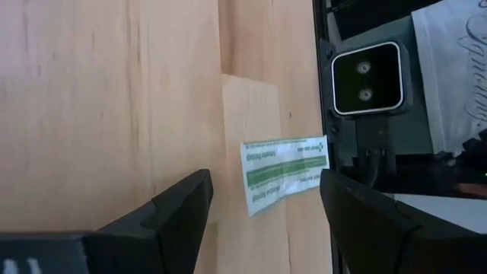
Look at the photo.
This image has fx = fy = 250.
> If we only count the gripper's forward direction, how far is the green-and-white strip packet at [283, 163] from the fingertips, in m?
about 0.034 m
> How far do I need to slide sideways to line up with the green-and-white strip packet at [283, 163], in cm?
right: 1.2 cm
